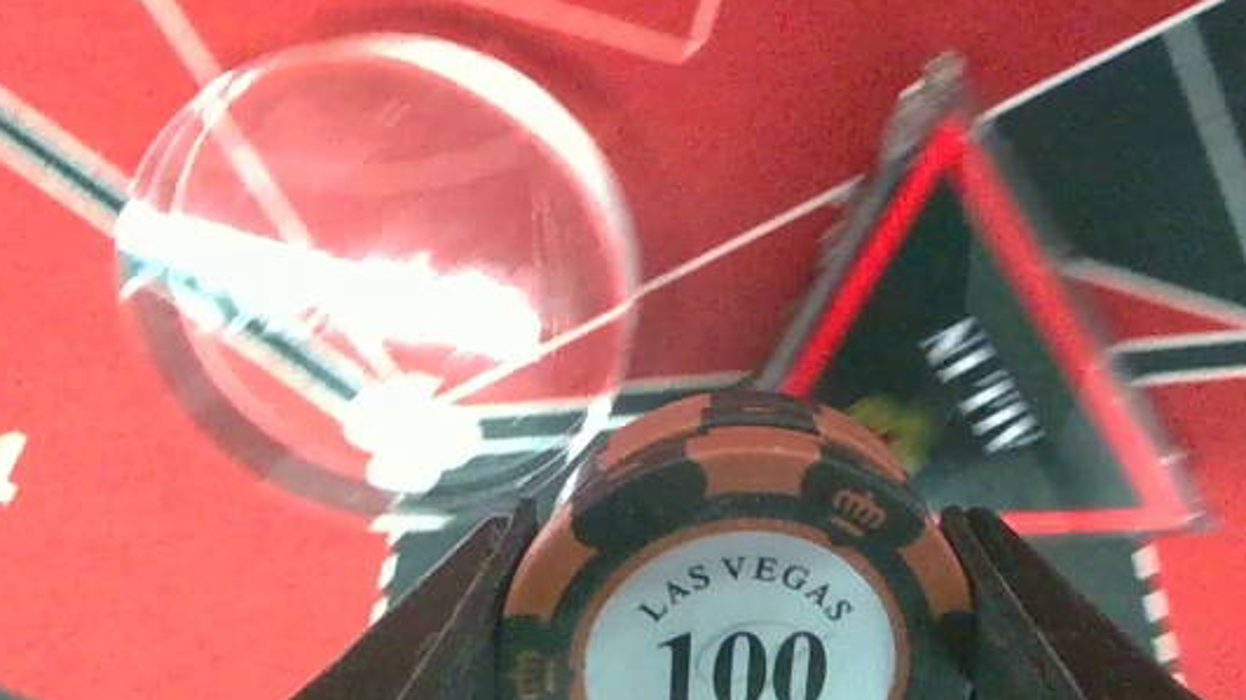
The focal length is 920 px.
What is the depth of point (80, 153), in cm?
11.1
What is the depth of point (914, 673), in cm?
7.9
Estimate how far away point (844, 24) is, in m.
0.104
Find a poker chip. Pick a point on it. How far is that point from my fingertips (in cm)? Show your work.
Where the fingertips would meet: at (736, 560), depth ≈ 9.6 cm
Poker chip: at (736, 602), depth ≈ 7.6 cm
Forward = object depth − fingertip depth = 7.6 − 9.6 = -2.0 cm
Right of the fingertips ≈ -0.1 cm
Down from the fingertips ≈ -0.3 cm
Distance = √(forward² + right² + down²) = √((-2.0)² + (-0.1)² + (-0.3)²) = 2.0 cm
